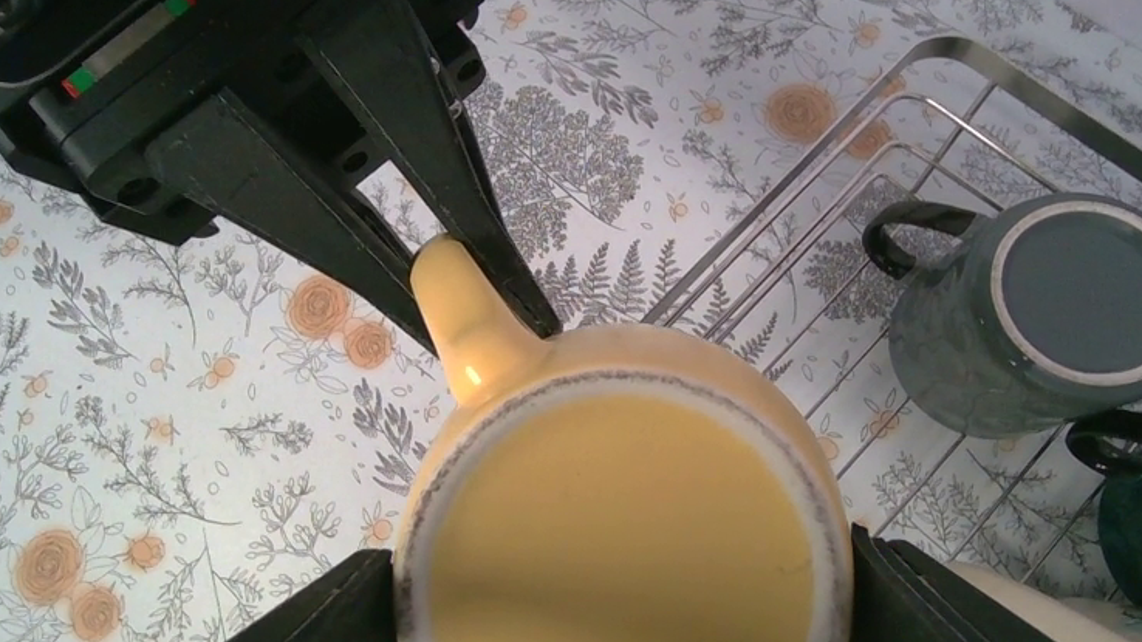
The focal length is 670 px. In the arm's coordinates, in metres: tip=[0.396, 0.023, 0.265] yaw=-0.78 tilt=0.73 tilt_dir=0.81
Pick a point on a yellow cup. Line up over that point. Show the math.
Yellow cup: pixel (624, 570)
Where the gripper would land: (633, 584)
Offset right in the picture ~ 0.000 m
Offset up in the picture ~ 0.003 m
Picture right, in the arm's axes = (cos(yaw), sin(yaw)) = (cos(-0.78), sin(-0.78)) = (0.711, -0.703)
Picture up, in the arm's axes = (-sin(yaw), cos(yaw)) = (0.703, 0.711)
Move = offset right * picture right + offset up * picture up = 0.000 * (0.711, -0.703) + 0.003 * (0.703, 0.711) = (0.002, 0.002) m
Goal = tip + move = (0.396, 0.023) + (0.002, 0.002) = (0.398, 0.025) m
Length of the move = sqrt(0.002**2 + 0.002**2) = 0.003 m
Already lined up (within 0.02 m)? 0.003 < 0.02, so yes
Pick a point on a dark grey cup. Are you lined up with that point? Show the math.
Dark grey cup: pixel (1043, 330)
Where the gripper would land: (633, 584)
Offset right in the picture ~ 0.145 m
Offset up in the picture ~ 0.078 m
Picture right, in the arm's axes = (cos(yaw), sin(yaw)) = (cos(-0.78), sin(-0.78)) = (0.711, -0.703)
Picture up, in the arm's axes = (-sin(yaw), cos(yaw)) = (0.703, 0.711)
Move = offset right * picture right + offset up * picture up = 0.145 * (0.711, -0.703) + 0.078 * (0.703, 0.711) = (0.158, -0.046) m
Goal = tip + move = (0.396, 0.023) + (0.158, -0.046) = (0.554, -0.023) m
Length of the move = sqrt(0.158**2 + (-0.046)**2) = 0.165 m
Lined up (within 0.02 m)? 0.165 >= 0.02, so no
